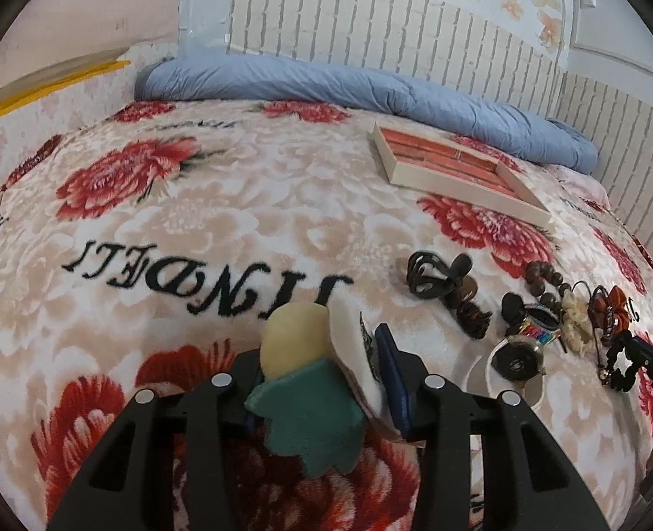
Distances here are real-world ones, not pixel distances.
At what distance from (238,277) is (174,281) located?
0.170 feet

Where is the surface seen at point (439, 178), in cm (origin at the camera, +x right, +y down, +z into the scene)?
(15.8, -12.2, 33.4)

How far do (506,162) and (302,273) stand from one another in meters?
0.812

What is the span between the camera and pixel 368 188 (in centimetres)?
32.7

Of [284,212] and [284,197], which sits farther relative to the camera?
[284,197]

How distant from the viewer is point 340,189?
0.313 m

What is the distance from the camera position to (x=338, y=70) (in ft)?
2.323

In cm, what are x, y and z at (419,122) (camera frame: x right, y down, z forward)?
(31.6, -48.3, 77.1)

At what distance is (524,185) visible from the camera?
0.431 m

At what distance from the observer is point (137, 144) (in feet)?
1.269

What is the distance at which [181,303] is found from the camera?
0.167 metres

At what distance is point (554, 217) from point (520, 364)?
1.558 ft

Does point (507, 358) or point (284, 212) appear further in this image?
point (284, 212)

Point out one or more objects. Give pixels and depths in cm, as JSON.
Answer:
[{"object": "felt doll", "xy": [306, 378], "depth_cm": 7.8}]

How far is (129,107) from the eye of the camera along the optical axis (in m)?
0.617

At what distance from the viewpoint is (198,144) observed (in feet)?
1.240

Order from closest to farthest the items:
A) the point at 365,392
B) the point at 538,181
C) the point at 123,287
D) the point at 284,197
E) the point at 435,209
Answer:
1. the point at 365,392
2. the point at 123,287
3. the point at 284,197
4. the point at 435,209
5. the point at 538,181

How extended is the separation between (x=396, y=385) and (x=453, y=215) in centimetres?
29.9
